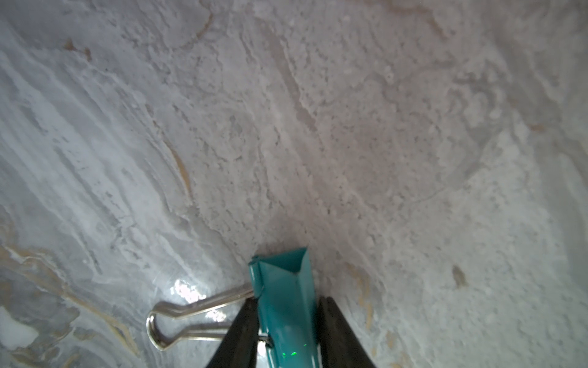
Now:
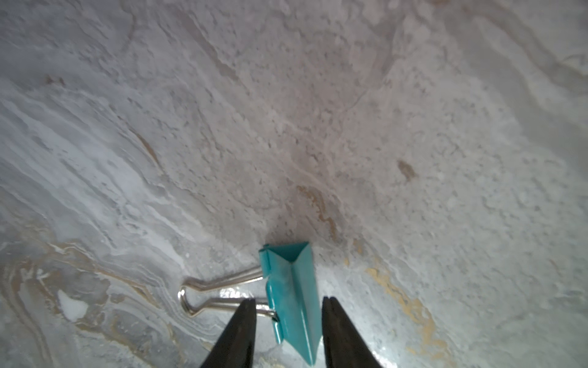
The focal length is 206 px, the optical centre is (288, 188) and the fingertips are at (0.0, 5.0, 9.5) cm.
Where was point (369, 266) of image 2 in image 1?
[394, 361]
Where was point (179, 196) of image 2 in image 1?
[205, 236]
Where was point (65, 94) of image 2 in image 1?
[87, 71]
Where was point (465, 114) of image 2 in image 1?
[526, 240]
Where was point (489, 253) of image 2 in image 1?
out of view
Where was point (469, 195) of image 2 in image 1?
[508, 315]
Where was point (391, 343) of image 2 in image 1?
out of view
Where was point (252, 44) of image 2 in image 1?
[343, 100]
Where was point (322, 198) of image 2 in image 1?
[368, 282]
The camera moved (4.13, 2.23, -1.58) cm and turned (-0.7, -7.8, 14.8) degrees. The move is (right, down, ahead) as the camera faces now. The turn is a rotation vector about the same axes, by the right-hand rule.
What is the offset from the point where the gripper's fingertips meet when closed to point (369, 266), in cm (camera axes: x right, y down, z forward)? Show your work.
Match in image 1: (394, 361)
Lens distortion: small
Without the rotation = (394, 361) rotated by (0.7, 7.8, -14.8) degrees = (477, 335)
Disparity in x = 477 - 369 = 108 px
Pixels from centre = 477 - 288 = 189 px
Depth = (focal length × move right - pixels from centre × move ahead) / disparity = (206 × 4.13 - 189 × (-1.58)) / 108 = (850.78 - (-298.62)) / 108 = 1149.4 / 108 = 10.6 cm
Right of the camera ≈ 4.1 cm
Down from the camera ≈ 3.8 cm
Offset = (right, down, depth) - fingertips = (4.1, 3.8, 10.6) - (0.0, 5.0, 9.5) = (4.1, -1.2, 1.1) cm
If I closed now, would that point be between the fingertips? no
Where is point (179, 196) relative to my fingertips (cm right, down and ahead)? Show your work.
Match in image 1: (205, 236)
Lens distortion: small
Without the rotation = (205, 236) rotated by (0.7, 7.8, -14.8) degrees = (250, 247)
Disparity in x = 250 - 179 = 71 px
Pixels from centre = 250 - 288 = -38 px
Depth = (focal length × move right - pixels from centre × move ahead) / disparity = (206 × 4.13 - (-38) × (-1.58)) / 71 = (850.78 - 60.04) / 71 = 790.74 / 71 = 11.1 cm
Right of the camera = (x - centre x) × depth / focal length = (179 - 288) × 11.1 / 206 = -5.9 cm
Down from the camera = (y - centre y) × depth / focal length = (196 - 188) × 11.1 / 206 = 0.4 cm
Offset = (right, down, depth) - fingertips = (-5.9, 0.4, 11.1) - (0.0, 5.0, 9.5) = (-5.9, -4.6, 1.6) cm
If I closed now, would that point be between the fingertips? no
